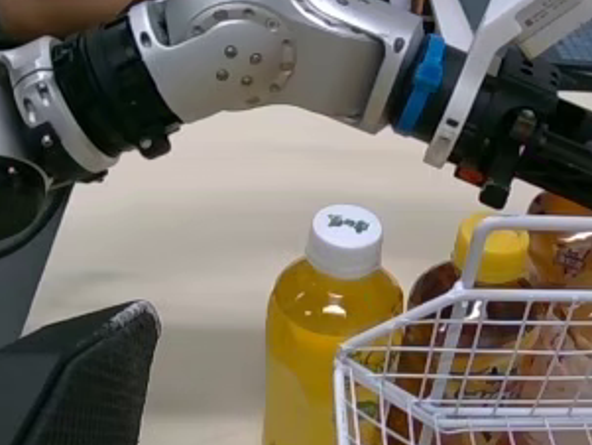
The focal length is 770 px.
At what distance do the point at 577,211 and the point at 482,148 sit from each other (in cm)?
5.8

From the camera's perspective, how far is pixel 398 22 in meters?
0.34

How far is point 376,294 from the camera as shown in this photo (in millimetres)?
308

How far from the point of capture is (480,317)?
210 millimetres

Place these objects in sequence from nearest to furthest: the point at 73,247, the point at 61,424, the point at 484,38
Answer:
1. the point at 61,424
2. the point at 484,38
3. the point at 73,247

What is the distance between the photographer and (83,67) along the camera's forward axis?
0.35 metres

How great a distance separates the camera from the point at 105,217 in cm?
53.7

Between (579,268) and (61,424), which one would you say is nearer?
(61,424)

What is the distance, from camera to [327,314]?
0.30 metres

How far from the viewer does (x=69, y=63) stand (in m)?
0.35

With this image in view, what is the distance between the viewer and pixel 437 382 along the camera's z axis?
0.23m

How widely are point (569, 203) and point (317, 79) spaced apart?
0.13m

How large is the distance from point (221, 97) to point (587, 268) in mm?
178

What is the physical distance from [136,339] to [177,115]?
0.878ft

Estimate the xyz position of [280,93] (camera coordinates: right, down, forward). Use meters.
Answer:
(-0.007, -0.058, 0.355)

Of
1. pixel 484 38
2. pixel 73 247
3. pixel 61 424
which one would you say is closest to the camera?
pixel 61 424

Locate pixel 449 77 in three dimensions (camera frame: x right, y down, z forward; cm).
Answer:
(6.8, -6.3, 33.7)

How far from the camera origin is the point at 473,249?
0.646ft

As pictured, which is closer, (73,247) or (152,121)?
(152,121)

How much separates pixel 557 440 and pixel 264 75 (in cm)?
20.3

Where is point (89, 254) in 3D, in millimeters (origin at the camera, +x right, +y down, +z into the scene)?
(-132, 21, 508)

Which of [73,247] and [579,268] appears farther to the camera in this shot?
[73,247]

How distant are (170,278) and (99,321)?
1.340ft
